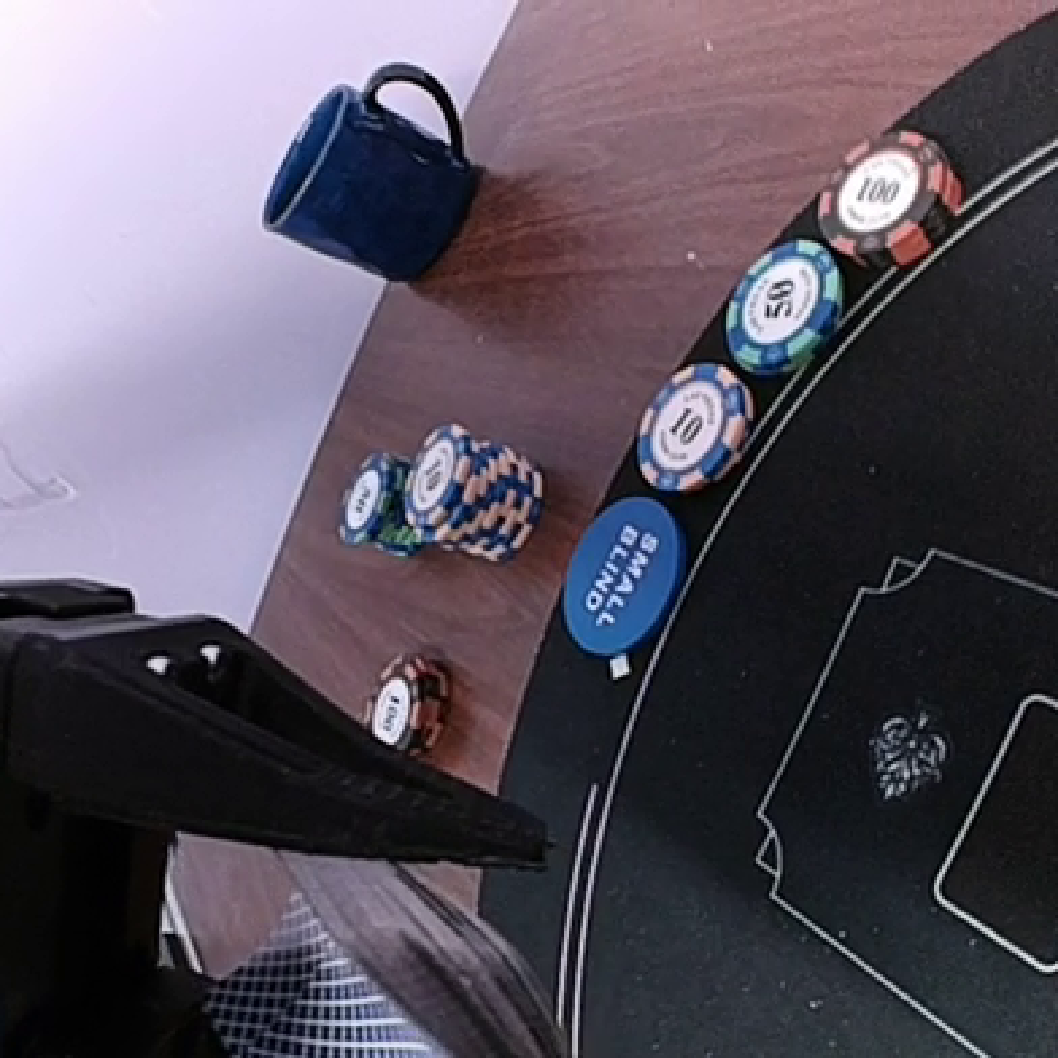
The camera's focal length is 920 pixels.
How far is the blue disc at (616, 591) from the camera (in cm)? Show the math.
Physical size ≈ 4.8 cm
Edges: (587, 651), (659, 506)
Size in the image = √((659 - 587)² + (651 - 506)²) = 162 px
Depth = focal length × physical size / size in the image = 920 × 4.8 / 162 = 27.3 cm
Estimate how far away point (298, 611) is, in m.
0.486
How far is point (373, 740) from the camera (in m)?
0.156
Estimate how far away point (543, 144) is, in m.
0.398
